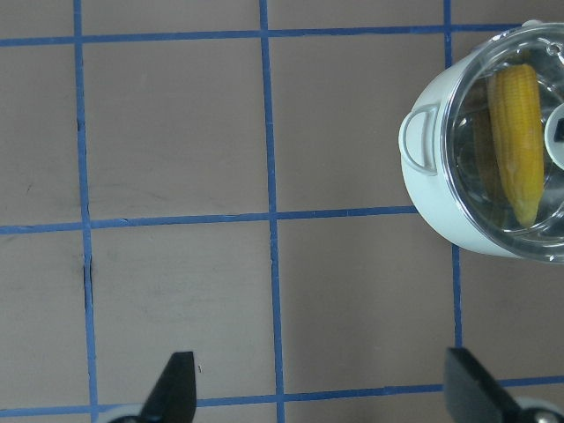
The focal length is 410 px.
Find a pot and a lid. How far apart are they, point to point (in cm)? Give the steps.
Pot: pixel (451, 122), depth ≈ 40.3 cm
Lid: pixel (502, 131), depth ≈ 46.3 cm
Offset in the image plane ≈ 8.3 cm
Depth offset = 46.3 − 40.3 = 6.0 cm
Distance = √(offset in the image plane² + depth offset²) = √(8.3² + 6.0²) = 10.2 cm
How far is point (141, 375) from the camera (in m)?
0.528
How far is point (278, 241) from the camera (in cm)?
53.2
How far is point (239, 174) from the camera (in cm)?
53.0
